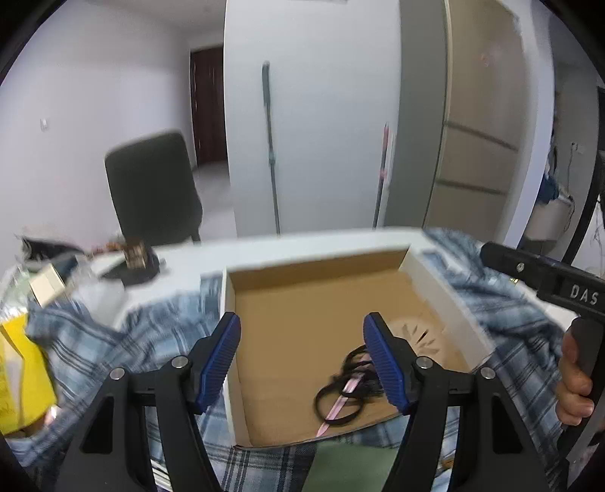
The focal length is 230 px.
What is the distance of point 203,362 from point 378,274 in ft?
0.89

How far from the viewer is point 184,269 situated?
0.32 metres

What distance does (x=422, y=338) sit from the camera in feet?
0.68

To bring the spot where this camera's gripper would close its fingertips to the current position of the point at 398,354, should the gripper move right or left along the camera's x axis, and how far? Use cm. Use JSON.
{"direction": "right", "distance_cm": 3.7}

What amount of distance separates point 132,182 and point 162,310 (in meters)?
0.76

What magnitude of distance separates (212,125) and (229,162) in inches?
110.68

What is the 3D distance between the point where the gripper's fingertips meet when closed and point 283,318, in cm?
12.2

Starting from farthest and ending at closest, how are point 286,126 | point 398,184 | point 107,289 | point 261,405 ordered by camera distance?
point 398,184 > point 286,126 > point 107,289 > point 261,405

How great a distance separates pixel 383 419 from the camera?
0.15 metres

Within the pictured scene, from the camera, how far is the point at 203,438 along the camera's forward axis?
0.14m

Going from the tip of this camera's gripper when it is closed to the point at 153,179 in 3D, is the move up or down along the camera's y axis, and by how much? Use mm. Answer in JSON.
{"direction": "up", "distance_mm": 333}

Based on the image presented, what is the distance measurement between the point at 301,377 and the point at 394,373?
0.14 meters

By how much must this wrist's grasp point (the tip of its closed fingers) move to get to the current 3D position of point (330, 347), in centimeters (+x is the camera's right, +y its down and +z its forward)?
(2.8, 5.7, 8.8)

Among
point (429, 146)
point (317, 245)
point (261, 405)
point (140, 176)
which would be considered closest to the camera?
point (261, 405)

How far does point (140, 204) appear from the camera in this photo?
30.09 inches

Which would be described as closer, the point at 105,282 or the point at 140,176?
the point at 105,282

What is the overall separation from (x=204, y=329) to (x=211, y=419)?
0.309 ft

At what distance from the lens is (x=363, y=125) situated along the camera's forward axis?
1.11 m

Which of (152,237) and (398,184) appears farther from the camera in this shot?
(398,184)

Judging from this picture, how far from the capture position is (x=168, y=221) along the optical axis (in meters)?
0.89

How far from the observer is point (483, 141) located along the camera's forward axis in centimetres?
67.9

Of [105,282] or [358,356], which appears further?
[105,282]

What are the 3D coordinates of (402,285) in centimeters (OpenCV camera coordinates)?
(13.4, 4.0, 28.9)

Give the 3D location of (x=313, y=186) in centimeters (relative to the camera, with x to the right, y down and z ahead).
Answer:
(6.6, -40.2, 131.5)

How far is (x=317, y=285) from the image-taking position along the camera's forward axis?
286 mm

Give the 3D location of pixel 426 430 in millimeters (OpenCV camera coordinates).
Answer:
(34, 47, 43)

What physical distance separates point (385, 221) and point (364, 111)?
71.1 centimetres
